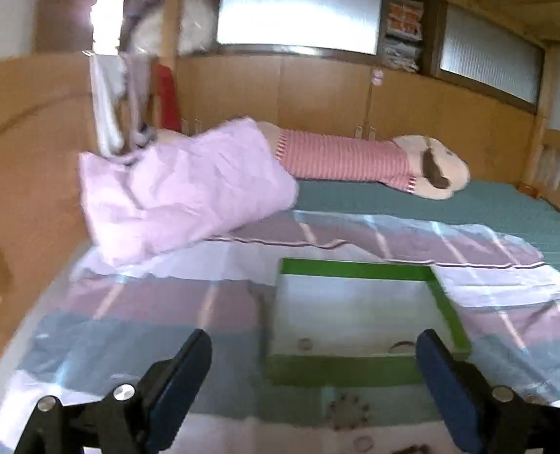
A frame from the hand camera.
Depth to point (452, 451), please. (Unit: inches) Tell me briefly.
Point (452, 451) sits 9.6 in from the camera.
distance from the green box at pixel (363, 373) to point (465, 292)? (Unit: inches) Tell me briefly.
Measured point to point, the green box at pixel (363, 373) and point (465, 292) are 13.4 in apart.
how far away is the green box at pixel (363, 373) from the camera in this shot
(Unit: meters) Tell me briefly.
From the viewpoint of this photo, the green box at pixel (363, 373) is 0.336 m away.
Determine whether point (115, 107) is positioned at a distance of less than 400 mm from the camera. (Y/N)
N
